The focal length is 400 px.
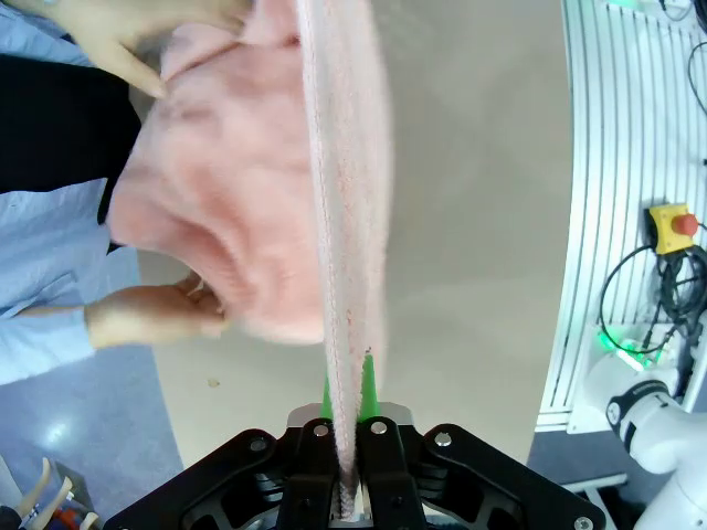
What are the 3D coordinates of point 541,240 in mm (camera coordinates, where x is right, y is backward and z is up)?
(243, -473, 41)

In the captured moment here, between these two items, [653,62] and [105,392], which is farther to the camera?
[105,392]

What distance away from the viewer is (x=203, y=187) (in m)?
0.417

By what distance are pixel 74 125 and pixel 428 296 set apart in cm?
50.0

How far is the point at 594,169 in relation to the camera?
571 mm

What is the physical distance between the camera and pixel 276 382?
56.0 cm

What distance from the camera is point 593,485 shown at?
1.625m

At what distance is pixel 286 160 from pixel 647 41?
0.680 meters

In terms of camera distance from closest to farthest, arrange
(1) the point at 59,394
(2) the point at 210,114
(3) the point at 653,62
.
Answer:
(2) the point at 210,114
(3) the point at 653,62
(1) the point at 59,394

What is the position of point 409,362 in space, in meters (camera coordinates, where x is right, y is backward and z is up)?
(0.078, -0.532, -0.124)

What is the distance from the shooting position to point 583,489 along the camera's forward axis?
161.8 cm

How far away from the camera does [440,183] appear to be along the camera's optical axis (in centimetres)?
46.8

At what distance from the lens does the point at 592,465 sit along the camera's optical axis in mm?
1617

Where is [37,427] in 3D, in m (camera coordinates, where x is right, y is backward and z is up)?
(-2.043, -1.876, -1.013)

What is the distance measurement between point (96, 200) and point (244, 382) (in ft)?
1.102

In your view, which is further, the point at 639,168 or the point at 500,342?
the point at 639,168

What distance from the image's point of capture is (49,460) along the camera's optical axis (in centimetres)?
196.2

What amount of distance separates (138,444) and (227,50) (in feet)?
6.698

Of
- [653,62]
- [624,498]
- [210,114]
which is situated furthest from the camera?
[624,498]

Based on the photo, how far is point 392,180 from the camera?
1.547 ft

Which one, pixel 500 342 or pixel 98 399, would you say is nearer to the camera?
pixel 500 342

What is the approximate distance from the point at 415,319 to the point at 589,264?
0.353 m

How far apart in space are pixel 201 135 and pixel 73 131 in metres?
0.178
